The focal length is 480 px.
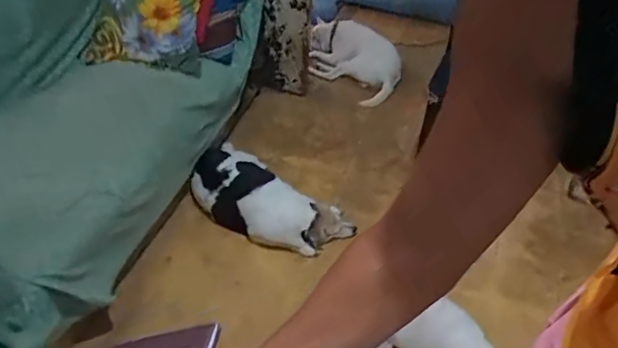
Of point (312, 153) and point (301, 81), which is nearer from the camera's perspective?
point (312, 153)

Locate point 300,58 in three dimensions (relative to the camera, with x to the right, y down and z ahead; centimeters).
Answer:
(-3.8, -52.5, 218.0)

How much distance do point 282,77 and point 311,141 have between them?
1.460 ft

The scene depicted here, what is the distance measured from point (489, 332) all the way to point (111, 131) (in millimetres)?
1297

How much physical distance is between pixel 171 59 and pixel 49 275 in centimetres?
79.2

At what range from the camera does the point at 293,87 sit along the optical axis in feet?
7.710

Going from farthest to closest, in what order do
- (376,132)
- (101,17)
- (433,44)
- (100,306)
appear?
(433,44) > (376,132) > (101,17) > (100,306)

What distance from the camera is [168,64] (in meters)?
1.634

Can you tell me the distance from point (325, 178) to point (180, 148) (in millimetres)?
544

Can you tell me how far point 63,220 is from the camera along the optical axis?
3.891 feet

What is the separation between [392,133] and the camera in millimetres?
2134

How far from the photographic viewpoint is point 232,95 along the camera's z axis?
5.969ft

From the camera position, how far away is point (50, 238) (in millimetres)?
1173

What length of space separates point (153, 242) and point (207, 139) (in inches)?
16.34

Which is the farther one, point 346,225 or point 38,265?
point 346,225

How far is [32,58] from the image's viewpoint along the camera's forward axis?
141.9 centimetres

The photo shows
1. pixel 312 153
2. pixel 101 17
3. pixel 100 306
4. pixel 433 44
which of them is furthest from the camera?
pixel 433 44

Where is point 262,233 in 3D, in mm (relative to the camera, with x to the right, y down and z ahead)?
(-164, 209, 1683)

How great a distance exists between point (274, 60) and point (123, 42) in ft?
2.177

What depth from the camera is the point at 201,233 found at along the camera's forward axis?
1.643 meters

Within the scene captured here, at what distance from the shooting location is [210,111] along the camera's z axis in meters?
1.692

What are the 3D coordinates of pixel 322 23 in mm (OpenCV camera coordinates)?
(66, -753, 2410)

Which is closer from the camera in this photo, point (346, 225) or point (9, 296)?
point (9, 296)
